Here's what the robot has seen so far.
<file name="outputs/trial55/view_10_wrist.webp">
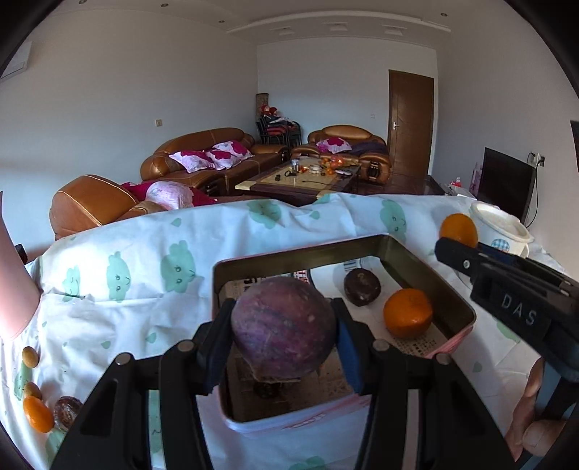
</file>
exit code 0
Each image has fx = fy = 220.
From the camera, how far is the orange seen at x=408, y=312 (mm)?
about 155 mm

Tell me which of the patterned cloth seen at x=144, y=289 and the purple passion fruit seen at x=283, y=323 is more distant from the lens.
the patterned cloth

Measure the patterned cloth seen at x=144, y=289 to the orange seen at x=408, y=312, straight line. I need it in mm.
about 274 mm

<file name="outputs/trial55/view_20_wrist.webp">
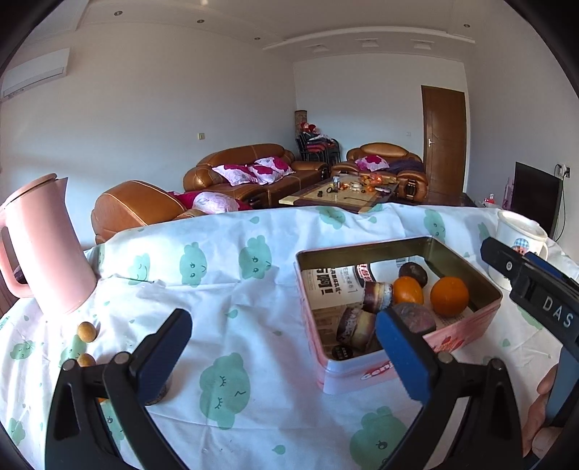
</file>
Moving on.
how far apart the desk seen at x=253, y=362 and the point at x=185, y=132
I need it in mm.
about 2821 mm

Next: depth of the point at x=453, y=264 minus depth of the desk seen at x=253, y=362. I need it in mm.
about 44 mm

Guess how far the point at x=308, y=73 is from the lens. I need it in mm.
about 3529 mm

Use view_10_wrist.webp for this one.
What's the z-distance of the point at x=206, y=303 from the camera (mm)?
about 218 mm

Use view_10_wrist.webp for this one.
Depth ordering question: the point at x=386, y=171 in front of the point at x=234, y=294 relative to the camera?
no

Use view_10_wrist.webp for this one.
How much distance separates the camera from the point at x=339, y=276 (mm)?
about 241 mm

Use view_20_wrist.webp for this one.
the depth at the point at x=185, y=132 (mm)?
about 2249 mm

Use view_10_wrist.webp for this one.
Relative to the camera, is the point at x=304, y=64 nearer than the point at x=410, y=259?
no

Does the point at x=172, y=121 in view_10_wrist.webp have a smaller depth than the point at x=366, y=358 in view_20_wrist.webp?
no

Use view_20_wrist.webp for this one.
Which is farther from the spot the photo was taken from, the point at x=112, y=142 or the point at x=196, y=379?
the point at x=112, y=142

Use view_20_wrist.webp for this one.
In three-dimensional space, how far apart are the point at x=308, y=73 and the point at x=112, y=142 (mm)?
about 3934 mm

